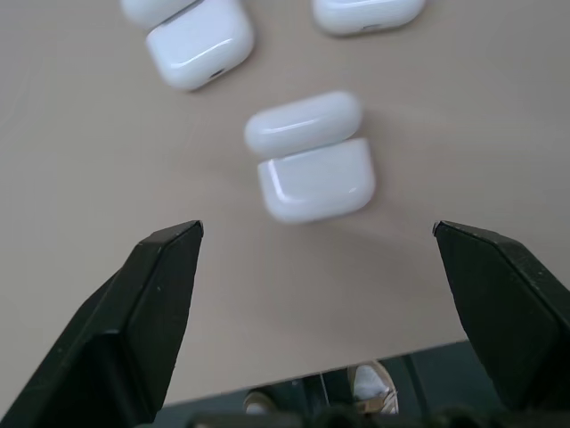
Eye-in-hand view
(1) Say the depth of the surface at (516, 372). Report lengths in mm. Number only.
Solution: 66
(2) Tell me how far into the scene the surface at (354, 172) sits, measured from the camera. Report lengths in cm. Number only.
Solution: 14
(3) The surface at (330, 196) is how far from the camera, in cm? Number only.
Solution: 14
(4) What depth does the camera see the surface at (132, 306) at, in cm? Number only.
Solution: 6
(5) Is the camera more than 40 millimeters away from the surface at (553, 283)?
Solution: yep
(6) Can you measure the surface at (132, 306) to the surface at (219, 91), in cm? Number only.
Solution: 13
